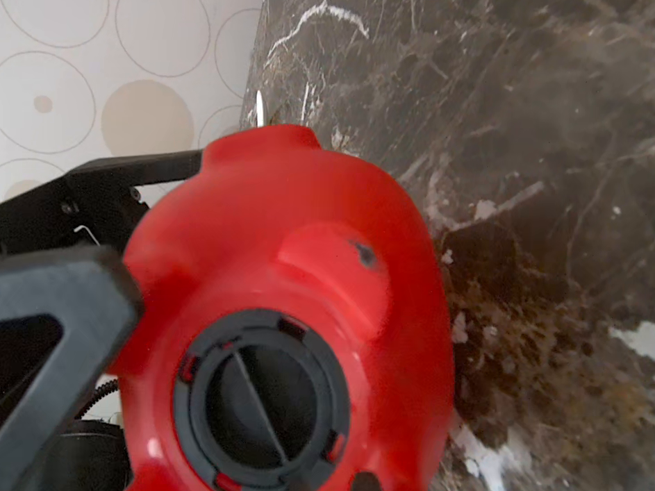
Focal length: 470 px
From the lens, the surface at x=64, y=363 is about 10 cm away.
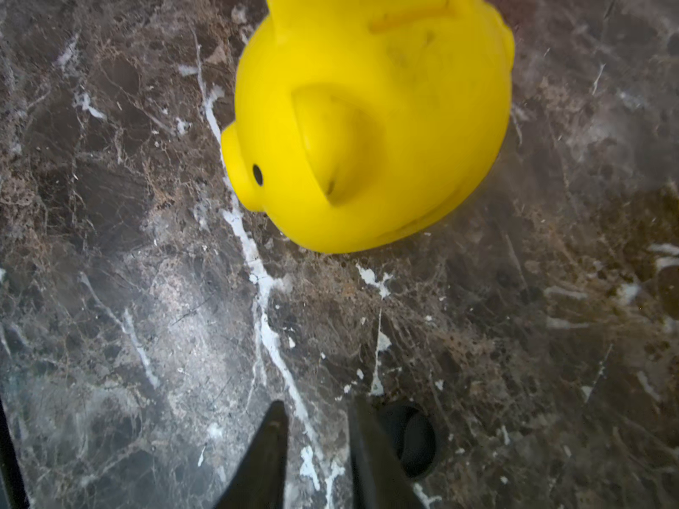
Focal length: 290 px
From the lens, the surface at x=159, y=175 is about 18 cm away.
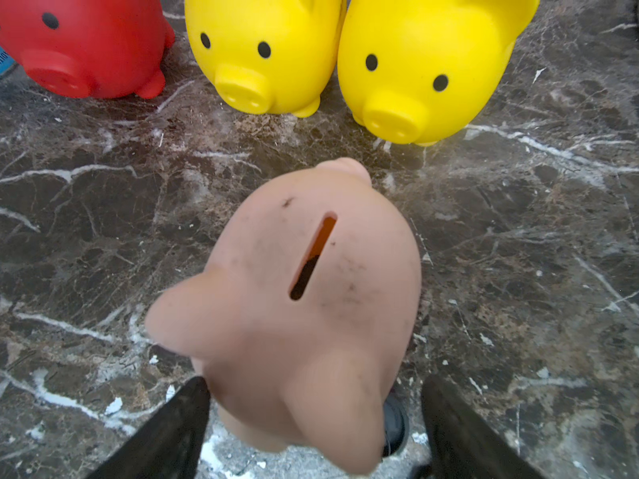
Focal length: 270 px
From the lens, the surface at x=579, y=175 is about 20 cm away.
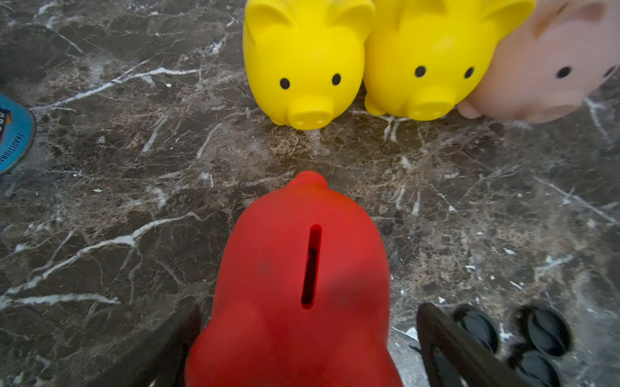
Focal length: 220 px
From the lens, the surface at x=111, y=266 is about 18 cm away.
